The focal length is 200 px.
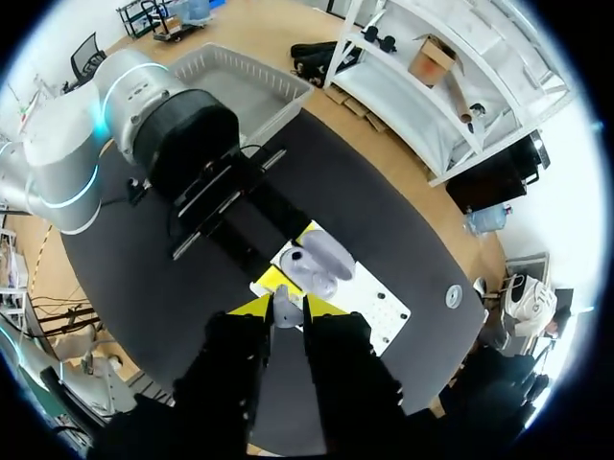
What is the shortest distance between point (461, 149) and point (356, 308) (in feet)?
5.403

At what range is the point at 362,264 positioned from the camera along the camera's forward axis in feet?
1.175

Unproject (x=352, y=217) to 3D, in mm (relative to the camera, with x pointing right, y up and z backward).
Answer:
(108, 12, -372)

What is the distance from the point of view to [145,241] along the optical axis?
1.003ft

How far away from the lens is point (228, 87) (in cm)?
39.0

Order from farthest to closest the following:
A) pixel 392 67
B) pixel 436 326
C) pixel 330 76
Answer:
pixel 330 76 > pixel 392 67 > pixel 436 326

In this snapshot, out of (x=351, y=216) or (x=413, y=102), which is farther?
(x=413, y=102)

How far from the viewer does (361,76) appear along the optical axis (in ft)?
4.069

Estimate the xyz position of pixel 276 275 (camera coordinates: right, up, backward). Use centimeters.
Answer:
(-1.4, -3.9, -14.9)

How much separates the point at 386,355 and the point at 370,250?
9.26 inches

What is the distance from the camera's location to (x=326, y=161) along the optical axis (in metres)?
0.386

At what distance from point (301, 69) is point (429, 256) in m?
1.554

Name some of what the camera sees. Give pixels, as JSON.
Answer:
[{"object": "small white earbud", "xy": [286, 302]}]

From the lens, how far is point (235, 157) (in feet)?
0.504

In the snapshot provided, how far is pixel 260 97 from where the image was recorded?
1.295 ft

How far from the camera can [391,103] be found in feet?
4.014

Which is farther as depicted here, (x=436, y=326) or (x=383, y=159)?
(x=383, y=159)

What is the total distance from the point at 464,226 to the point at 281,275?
1890 millimetres
